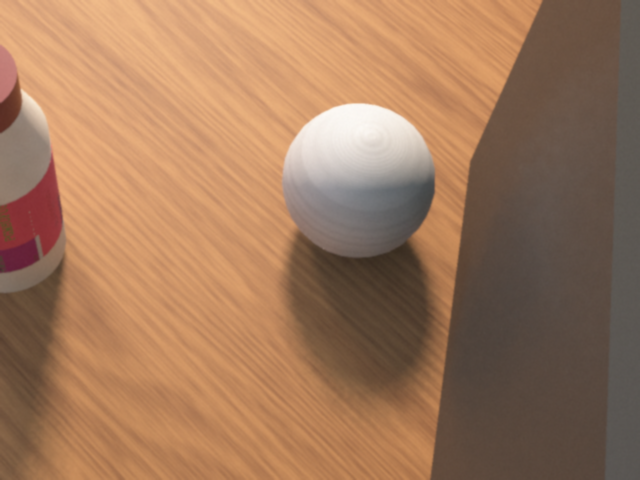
- distance camera the ball seen at [358, 180]
- Approx. 35.2 centimeters
- Find the depth of point [584, 339].
- Approx. 21.4 centimeters
- Does point [562, 344] fall at a range of less than 10 centimeters from the camera? Answer yes or no.
- No
- At what distance from the camera does point [430, 198] appear?
- Approx. 37.0 centimeters
- hey which is further back, point [54, 397] or point [552, 290]
- Point [54, 397]
- Point [54, 397] is how far from the ball seen at [358, 180]?
- Approx. 12.9 centimeters
